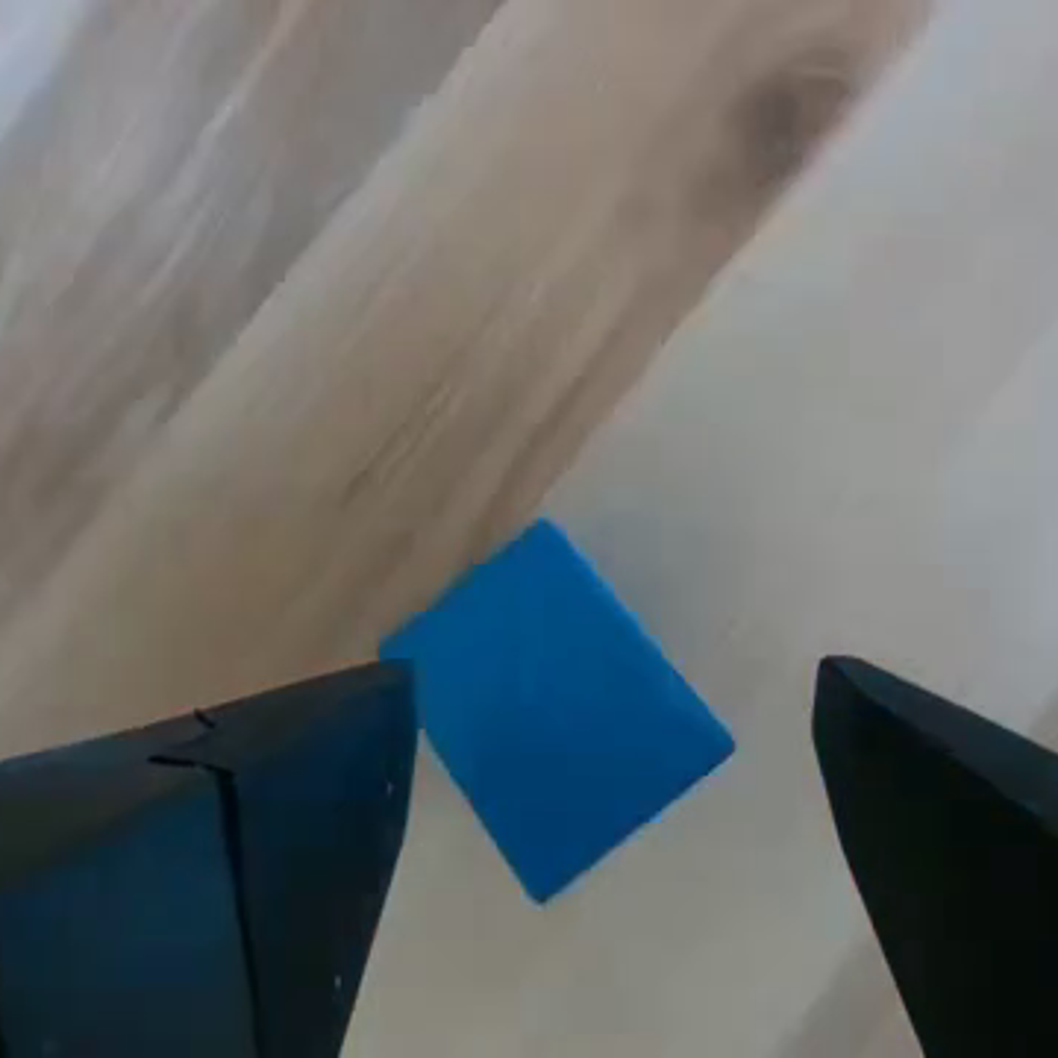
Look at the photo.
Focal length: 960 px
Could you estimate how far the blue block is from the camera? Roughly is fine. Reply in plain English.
Roughly 12cm from the viewpoint.
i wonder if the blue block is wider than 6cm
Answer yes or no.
No
